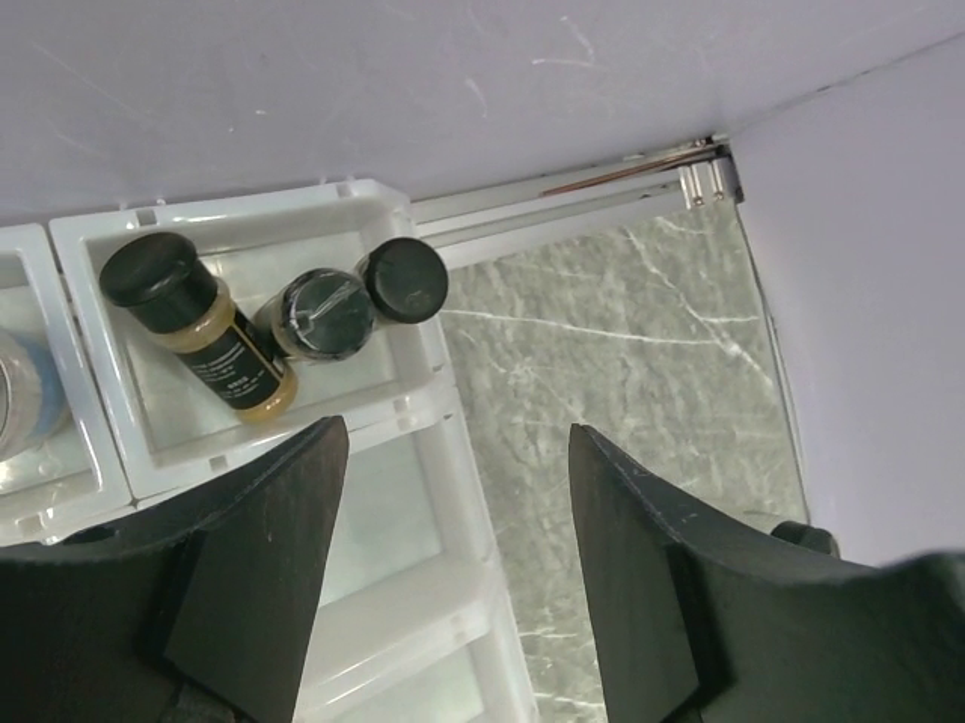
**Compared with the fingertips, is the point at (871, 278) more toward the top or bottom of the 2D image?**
The point at (871, 278) is nearer the top of the 2D image than the fingertips.

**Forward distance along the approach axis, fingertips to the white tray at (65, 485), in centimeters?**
3.2 centimeters in the pointing direction.

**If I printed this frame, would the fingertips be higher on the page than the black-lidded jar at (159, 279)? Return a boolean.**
False.

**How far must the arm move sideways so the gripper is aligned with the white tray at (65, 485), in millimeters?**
Should be 167 millimeters left.

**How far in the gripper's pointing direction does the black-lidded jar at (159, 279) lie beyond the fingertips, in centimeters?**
About 9.7 centimeters.

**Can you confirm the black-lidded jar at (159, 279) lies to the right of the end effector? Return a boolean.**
False

